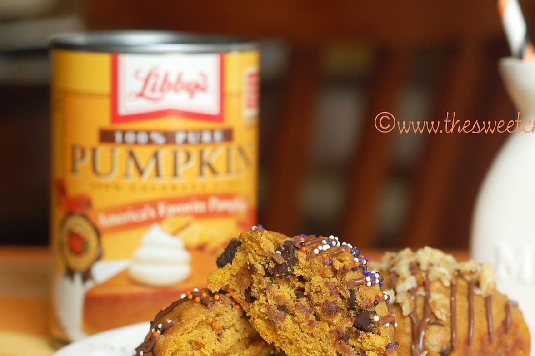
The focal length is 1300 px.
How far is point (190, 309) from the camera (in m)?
0.414
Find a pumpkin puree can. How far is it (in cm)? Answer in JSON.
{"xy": [147, 169], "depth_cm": 47.0}
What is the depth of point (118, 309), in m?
0.482
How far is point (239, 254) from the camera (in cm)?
41.4
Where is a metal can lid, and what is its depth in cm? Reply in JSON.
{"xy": [150, 42], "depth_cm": 50.6}
